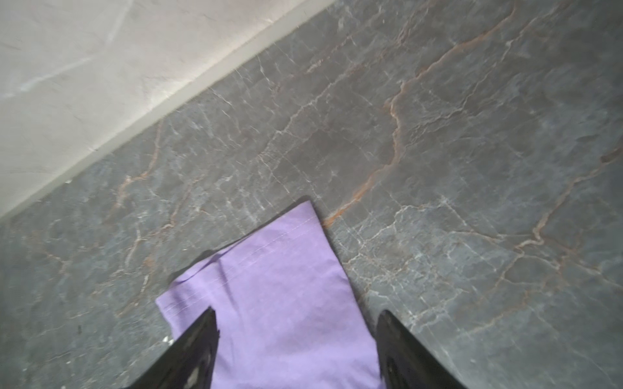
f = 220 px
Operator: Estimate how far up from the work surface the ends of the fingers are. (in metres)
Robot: 0.080
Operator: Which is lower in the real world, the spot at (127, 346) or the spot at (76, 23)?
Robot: spot at (127, 346)
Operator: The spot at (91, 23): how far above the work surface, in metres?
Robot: 0.073
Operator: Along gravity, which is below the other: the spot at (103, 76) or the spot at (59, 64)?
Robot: spot at (103, 76)
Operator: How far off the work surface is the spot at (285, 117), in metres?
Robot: 0.000
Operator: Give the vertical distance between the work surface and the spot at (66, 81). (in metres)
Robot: 0.056
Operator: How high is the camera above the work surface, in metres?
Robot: 0.174
